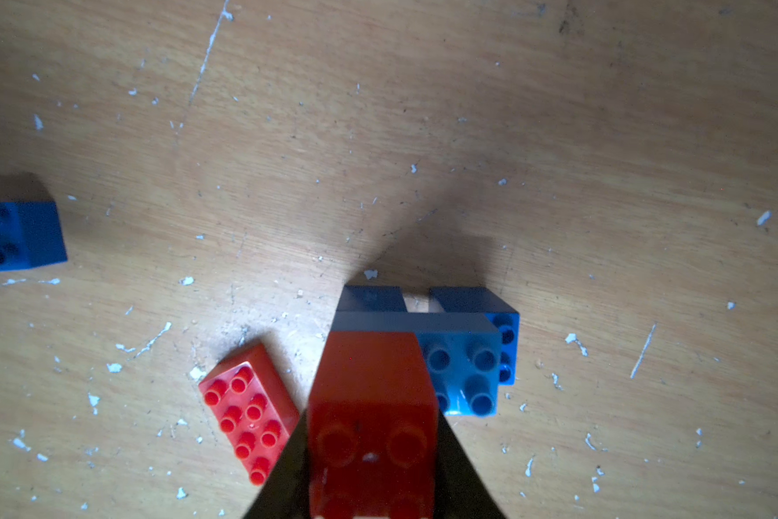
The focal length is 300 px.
Q: Self-check: in my camera frame, up or down to aim at the dark blue brick at (11, 235)?
A: It has to go up to point at the dark blue brick at (11, 235).
Q: Is the dark blue brick at (11, 235) beyond where the jaws end up after a 10cm advance along their pointing direction?
A: Nope.
Q: Test item: indicate whether the dark blue brick at (11, 235) is located left or right of the gripper.
A: It's left for the dark blue brick at (11, 235).
